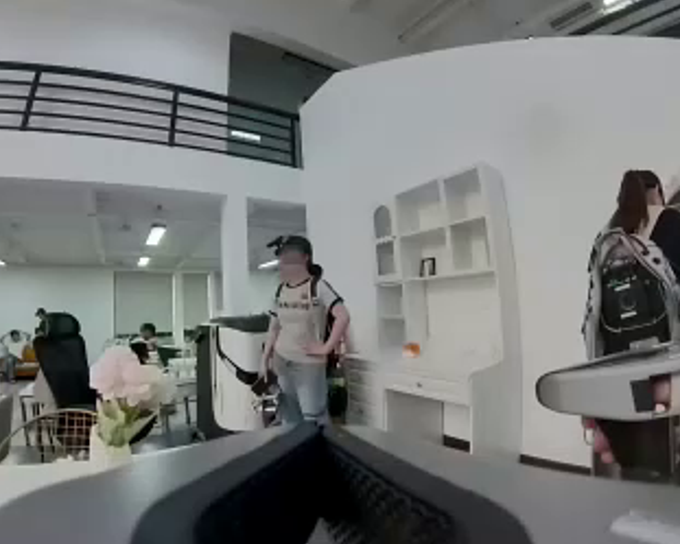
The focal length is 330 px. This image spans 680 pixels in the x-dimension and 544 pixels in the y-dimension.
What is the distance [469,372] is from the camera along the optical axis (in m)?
1.64

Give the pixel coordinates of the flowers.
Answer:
[127, 376]

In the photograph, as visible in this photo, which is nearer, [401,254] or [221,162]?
[401,254]

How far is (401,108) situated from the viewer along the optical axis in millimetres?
2774

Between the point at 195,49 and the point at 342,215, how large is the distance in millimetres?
3007

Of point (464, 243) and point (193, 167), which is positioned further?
point (193, 167)

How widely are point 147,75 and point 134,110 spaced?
60.3cm

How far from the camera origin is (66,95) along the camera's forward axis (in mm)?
2586

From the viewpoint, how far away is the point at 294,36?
4225 mm

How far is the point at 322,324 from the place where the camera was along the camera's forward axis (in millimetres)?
1904

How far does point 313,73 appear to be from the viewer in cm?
524.3

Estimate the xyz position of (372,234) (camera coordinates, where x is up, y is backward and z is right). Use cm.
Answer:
(29.8, -262.5, 26.4)

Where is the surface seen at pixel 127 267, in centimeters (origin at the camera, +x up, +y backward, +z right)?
(7.0, -566.3, -409.9)

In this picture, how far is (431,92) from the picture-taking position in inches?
98.54

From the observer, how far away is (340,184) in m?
3.46

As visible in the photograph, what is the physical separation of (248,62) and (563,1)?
551.8cm

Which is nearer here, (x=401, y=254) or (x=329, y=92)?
(x=401, y=254)

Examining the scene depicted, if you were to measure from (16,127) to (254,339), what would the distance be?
3219 mm
